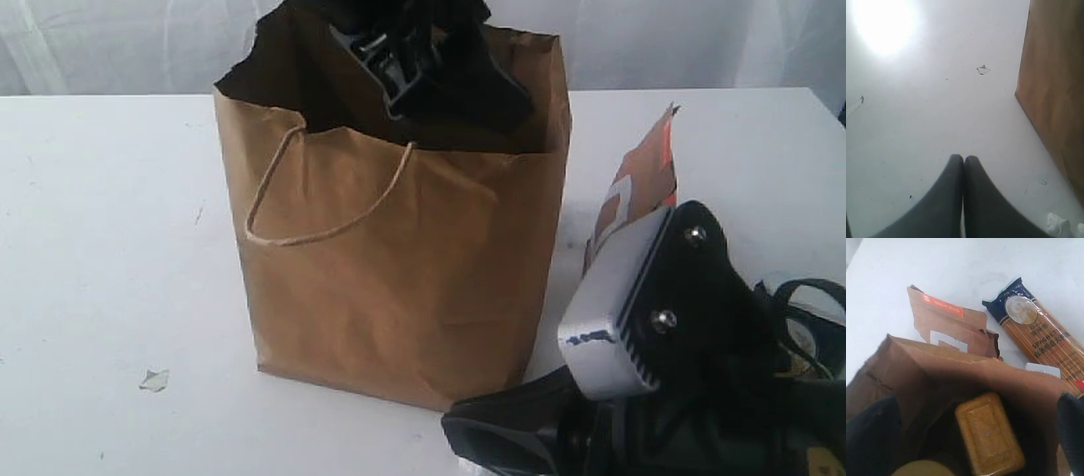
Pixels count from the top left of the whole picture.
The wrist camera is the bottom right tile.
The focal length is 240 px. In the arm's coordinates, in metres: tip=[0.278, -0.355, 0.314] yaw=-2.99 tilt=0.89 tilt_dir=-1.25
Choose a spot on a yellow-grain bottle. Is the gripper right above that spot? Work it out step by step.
Yellow-grain bottle: pixel (988, 434)
Where the gripper would land: (1006, 448)
Offset right in the picture: about -0.018 m
Offset up in the picture: about 0.015 m
Picture right, in the arm's axes = (cos(yaw), sin(yaw)) = (cos(-2.99), sin(-2.99)) = (-0.989, -0.151)
Picture up, in the arm's axes = (-sin(yaw), cos(yaw)) = (0.151, -0.989)
Move = offset right * picture right + offset up * picture up = -0.018 * (-0.989, -0.151) + 0.015 * (0.151, -0.989) = (0.020, -0.012) m
Goal = tip + move = (0.278, -0.355) + (0.020, -0.012) = (0.298, -0.367) m
Distance to move = sqrt(0.020^2 + (-0.012)^2) = 0.023 m
Lined up (within 0.02 m)? 0.023 >= 0.02, so no
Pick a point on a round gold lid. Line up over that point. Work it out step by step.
Round gold lid: pixel (922, 468)
Where the gripper would land: (1006, 448)
Offset right in the picture: about -0.083 m
Offset up in the picture: about -0.017 m
Picture right, in the arm's axes = (cos(yaw), sin(yaw)) = (cos(-2.99), sin(-2.99)) = (-0.989, -0.151)
Picture up, in the arm's axes = (-sin(yaw), cos(yaw)) = (0.151, -0.989)
Move = offset right * picture right + offset up * picture up = -0.083 * (-0.989, -0.151) + (-0.017) * (0.151, -0.989) = (0.080, 0.029) m
Goal = tip + move = (0.278, -0.355) + (0.080, 0.029) = (0.358, -0.326) m
Distance to move = sqrt(0.080^2 + 0.029^2) = 0.085 m
Lined up before moving (within 0.02 m)? 0.085 >= 0.02, so no
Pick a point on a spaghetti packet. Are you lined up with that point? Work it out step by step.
Spaghetti packet: pixel (1055, 344)
Where the gripper would land: (1006, 448)
Offset right in the picture: about 0.082 m
Offset up in the picture: about 0.179 m
Picture right, in the arm's axes = (cos(yaw), sin(yaw)) = (cos(-2.99), sin(-2.99)) = (-0.989, -0.151)
Picture up, in the arm's axes = (-sin(yaw), cos(yaw)) = (0.151, -0.989)
Move = offset right * picture right + offset up * picture up = 0.082 * (-0.989, -0.151) + 0.179 * (0.151, -0.989) = (-0.054, -0.189) m
Goal = tip + move = (0.278, -0.355) + (-0.054, -0.189) = (0.224, -0.544) m
Distance to move = sqrt((-0.054)^2 + (-0.189)^2) = 0.197 m
Lined up (within 0.02 m)? 0.197 >= 0.02, so no
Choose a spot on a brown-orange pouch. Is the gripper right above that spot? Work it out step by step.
Brown-orange pouch: pixel (951, 329)
Where the gripper would land: (1006, 448)
Offset right in the picture: about -0.070 m
Offset up in the picture: about 0.160 m
Picture right, in the arm's axes = (cos(yaw), sin(yaw)) = (cos(-2.99), sin(-2.99)) = (-0.989, -0.151)
Picture up, in the arm's axes = (-sin(yaw), cos(yaw)) = (0.151, -0.989)
Move = offset right * picture right + offset up * picture up = -0.070 * (-0.989, -0.151) + 0.160 * (0.151, -0.989) = (0.093, -0.148) m
Goal = tip + move = (0.278, -0.355) + (0.093, -0.148) = (0.371, -0.503) m
Distance to move = sqrt(0.093^2 + (-0.148)^2) = 0.175 m
Lined up (within 0.02 m)? 0.175 >= 0.02, so no
